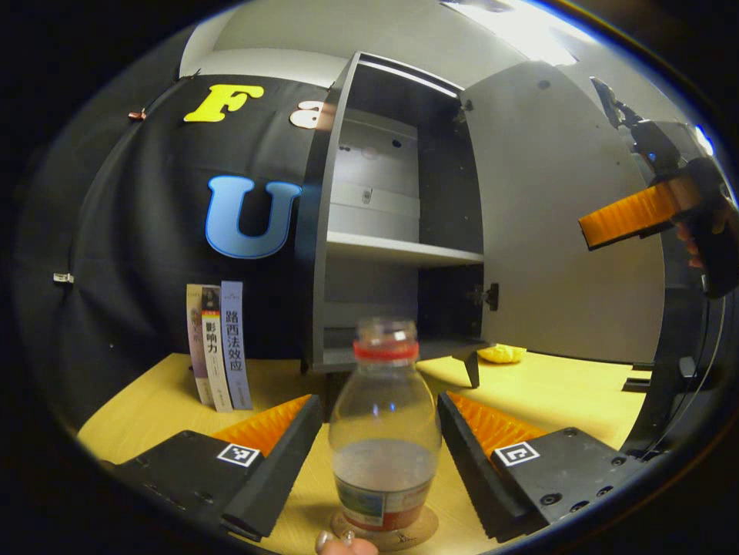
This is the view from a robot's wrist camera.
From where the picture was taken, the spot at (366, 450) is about 9.5 cm away.
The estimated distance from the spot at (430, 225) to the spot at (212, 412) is 77.0 cm.
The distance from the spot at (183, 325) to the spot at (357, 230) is 65.2 cm.
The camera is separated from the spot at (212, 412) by 32.9 cm.
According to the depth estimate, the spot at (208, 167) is 63.7 cm from the camera.
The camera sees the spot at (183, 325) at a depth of 60.9 cm.
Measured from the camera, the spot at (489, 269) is 48.3 cm away.
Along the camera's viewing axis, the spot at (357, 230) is 68.6 cm out.
